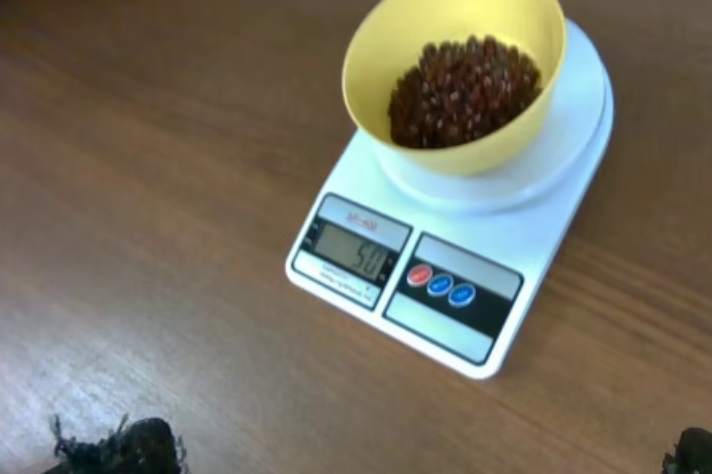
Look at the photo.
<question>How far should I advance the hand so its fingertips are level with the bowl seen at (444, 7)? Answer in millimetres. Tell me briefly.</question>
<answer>Approx. 265 millimeters.</answer>
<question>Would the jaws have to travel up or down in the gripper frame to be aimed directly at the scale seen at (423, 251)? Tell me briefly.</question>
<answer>It's down.</answer>
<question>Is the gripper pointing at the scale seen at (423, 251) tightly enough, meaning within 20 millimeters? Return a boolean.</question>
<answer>false</answer>
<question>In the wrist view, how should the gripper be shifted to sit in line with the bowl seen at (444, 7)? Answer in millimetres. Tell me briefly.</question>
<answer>I'd say 8 millimeters to the right and 81 millimeters up.</answer>
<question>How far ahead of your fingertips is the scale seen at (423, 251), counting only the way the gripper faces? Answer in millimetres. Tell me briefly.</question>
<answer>208 millimeters from the fingertips.</answer>
